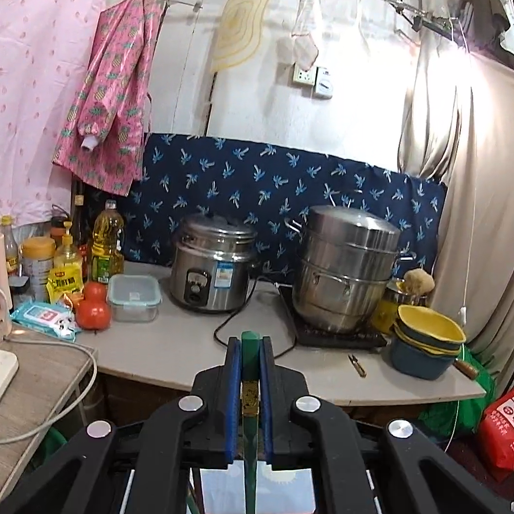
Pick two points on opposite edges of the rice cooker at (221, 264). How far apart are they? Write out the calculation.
Real size ≈ 23.1 cm
Opposite edges: (173, 261), (252, 266)
Size in pixels = √((252 - 173)² + (266 - 261)²) = 79 px
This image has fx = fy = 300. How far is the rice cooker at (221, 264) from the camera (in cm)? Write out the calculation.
Depth = focal length · real size / size in pixels = 300 · 23.1 / 79 = 87.7 cm
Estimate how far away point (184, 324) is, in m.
0.803
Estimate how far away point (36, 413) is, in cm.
35.2
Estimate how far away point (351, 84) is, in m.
1.019
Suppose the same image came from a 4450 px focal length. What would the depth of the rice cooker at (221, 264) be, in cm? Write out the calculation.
Depth = focal length · real size / size in pixels = 4450 · 23.1 / 79 = 1301.2 cm
